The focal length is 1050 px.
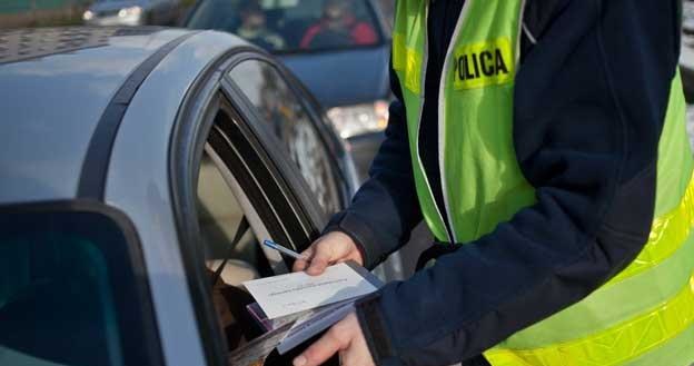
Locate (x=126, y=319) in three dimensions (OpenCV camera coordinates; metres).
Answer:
(-0.29, 0.18, 1.41)

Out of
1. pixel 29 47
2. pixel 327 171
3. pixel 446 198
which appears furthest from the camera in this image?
pixel 327 171

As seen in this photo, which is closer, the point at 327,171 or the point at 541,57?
the point at 541,57

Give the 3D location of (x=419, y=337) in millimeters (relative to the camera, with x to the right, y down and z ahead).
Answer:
(100, 213, 1451)

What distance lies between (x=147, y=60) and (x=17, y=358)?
0.69 meters

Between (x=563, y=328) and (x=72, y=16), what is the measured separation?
22590mm

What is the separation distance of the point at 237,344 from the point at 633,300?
85 cm

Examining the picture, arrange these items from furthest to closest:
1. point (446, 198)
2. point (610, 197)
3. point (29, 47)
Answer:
point (29, 47) > point (446, 198) > point (610, 197)

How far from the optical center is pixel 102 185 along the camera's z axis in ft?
4.76

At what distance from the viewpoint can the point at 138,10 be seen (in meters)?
18.1

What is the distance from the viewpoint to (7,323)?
1525mm

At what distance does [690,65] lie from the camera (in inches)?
388

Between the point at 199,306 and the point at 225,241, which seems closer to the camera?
the point at 199,306

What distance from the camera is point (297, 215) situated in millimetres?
2488

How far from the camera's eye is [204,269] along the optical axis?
1.50m

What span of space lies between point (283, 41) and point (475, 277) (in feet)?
17.9

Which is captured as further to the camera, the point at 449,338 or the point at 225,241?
the point at 225,241

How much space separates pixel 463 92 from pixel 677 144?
13.1 inches

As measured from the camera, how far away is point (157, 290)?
140 centimetres

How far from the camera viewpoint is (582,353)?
5.24ft

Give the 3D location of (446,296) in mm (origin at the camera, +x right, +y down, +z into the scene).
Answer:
(136, 156, 1446)

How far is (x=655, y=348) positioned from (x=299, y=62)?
16.3 ft

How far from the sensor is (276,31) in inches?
270
